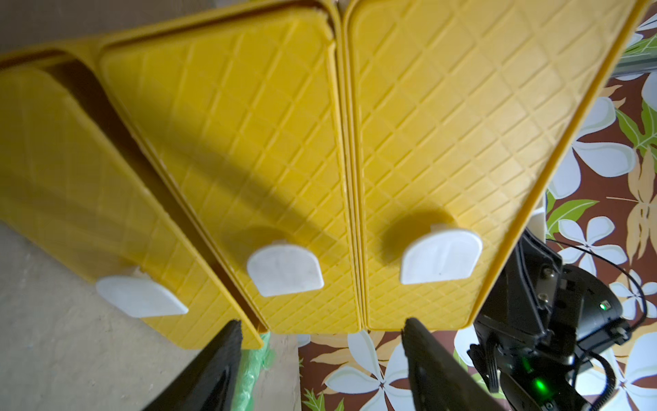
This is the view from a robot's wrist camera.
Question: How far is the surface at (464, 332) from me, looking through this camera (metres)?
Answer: Roughly 0.542 m.

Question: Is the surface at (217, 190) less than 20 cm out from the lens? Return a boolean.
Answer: True

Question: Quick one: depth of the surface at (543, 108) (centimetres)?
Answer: Roughly 7.1 cm.

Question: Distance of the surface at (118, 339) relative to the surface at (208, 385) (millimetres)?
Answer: Roughly 122 mm.

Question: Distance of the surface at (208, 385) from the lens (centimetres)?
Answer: Roughly 6.8 cm.

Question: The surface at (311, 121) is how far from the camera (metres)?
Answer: Roughly 0.074 m.

